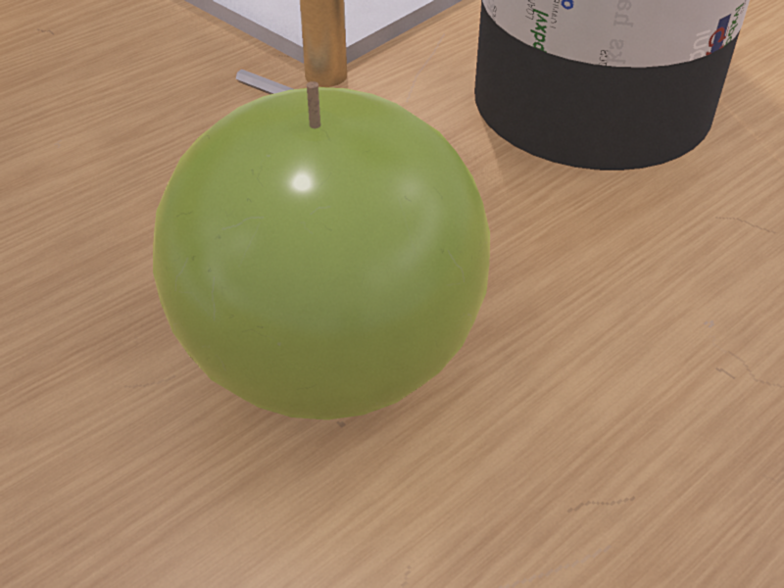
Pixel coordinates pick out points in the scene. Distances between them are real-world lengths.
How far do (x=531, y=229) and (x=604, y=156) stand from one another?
41 millimetres

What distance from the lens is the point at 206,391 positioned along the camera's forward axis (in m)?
0.244

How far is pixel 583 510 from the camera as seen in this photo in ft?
0.719

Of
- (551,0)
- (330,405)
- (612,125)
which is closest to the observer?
(330,405)

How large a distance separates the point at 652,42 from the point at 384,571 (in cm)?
17.5

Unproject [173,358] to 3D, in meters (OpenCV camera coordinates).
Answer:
(-0.060, 0.018, 0.252)

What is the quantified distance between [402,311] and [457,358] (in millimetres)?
63

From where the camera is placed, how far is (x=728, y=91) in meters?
0.346

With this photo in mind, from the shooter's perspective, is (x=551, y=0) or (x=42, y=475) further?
(x=551, y=0)

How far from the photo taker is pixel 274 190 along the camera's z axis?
0.190 meters

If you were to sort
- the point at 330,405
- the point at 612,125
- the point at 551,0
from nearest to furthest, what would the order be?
the point at 330,405, the point at 551,0, the point at 612,125

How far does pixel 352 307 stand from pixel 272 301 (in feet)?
0.054

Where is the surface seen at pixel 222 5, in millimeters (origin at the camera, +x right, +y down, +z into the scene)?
(-69, -118, 377)

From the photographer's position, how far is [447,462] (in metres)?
0.229

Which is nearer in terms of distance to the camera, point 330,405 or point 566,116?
point 330,405

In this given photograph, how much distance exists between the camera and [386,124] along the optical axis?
0.669 ft

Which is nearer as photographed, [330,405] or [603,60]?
[330,405]

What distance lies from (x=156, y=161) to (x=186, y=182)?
0.394 feet

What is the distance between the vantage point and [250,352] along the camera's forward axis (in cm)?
19.6

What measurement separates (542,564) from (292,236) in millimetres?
94

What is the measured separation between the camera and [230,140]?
0.661 feet

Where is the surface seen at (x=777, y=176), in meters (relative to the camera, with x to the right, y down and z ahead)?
(0.130, -0.039, 0.310)

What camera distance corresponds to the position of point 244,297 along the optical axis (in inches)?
7.50
